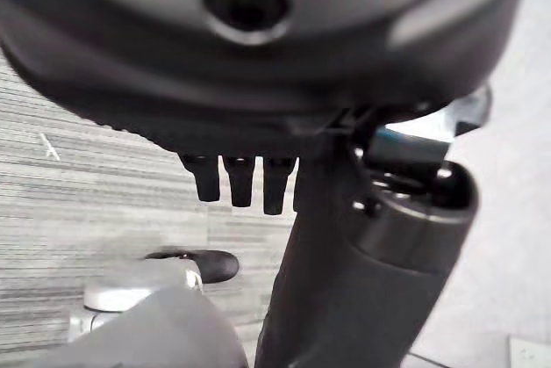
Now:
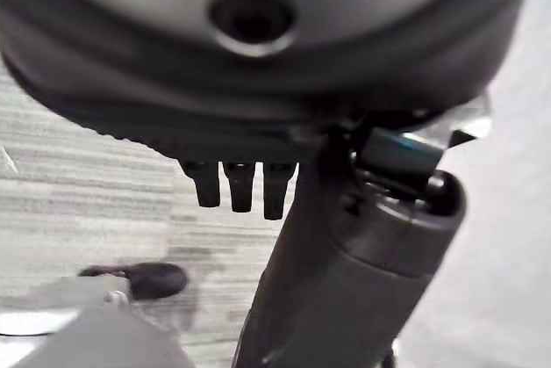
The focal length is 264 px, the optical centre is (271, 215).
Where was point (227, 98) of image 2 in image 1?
on the gripper
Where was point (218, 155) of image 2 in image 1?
on the gripper
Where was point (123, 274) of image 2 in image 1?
on the gripper
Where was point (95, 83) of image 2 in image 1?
on the gripper
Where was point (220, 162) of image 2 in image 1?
on the gripper
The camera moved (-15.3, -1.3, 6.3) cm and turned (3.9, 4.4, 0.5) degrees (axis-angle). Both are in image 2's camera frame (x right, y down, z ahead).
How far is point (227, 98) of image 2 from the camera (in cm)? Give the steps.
In image 1: it moves with the camera, so can't triangulate
Depth ≈ 4.8 cm
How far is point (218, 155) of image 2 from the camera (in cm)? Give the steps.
In image 1: it moves with the camera, so can't triangulate
Depth ≈ 6.1 cm
